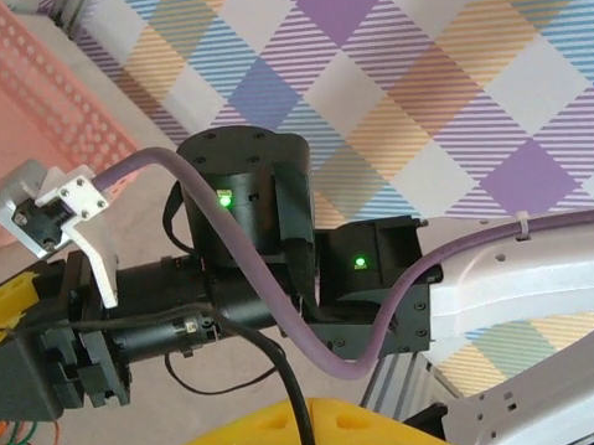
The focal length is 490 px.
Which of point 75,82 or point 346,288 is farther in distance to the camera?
point 75,82

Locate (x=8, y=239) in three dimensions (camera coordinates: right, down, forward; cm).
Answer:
(-25.4, 1.5, 43.0)

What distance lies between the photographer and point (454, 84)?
63.0 centimetres

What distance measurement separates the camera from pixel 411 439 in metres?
0.072

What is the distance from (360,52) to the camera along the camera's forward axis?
2.169 feet

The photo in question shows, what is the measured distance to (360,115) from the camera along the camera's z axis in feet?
2.258

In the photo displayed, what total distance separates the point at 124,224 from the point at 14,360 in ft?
1.065

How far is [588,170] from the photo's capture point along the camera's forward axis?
0.601 meters

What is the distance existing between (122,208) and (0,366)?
1.130ft

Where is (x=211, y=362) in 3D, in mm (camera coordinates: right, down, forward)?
(-87, 144, 496)

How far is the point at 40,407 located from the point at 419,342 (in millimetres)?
209

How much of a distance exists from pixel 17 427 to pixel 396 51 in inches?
22.84

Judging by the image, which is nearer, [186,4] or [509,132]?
[509,132]

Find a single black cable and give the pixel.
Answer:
(293, 392)

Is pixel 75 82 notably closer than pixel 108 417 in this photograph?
No

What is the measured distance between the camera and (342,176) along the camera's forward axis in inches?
28.53

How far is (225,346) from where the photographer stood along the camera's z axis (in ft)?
1.715

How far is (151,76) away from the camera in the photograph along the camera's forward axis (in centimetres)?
79.3
